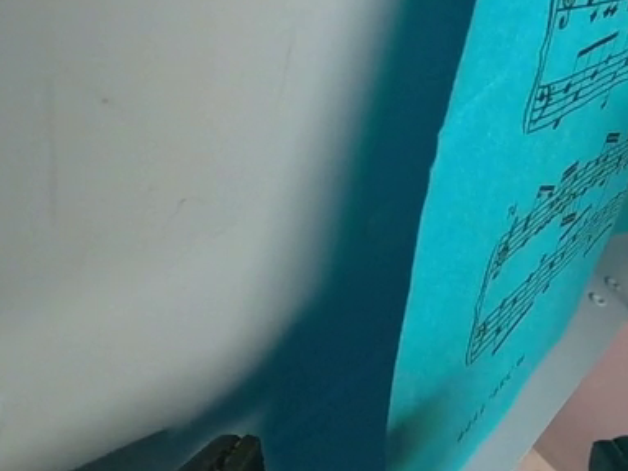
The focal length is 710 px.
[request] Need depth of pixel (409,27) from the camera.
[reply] approximately 0.08 m
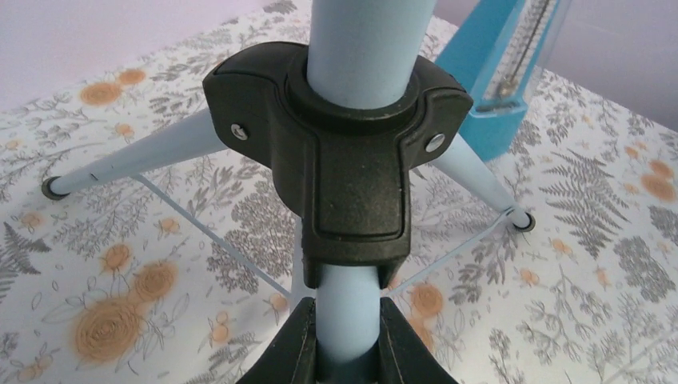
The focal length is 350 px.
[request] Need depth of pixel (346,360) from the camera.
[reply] approximately 0.07 m
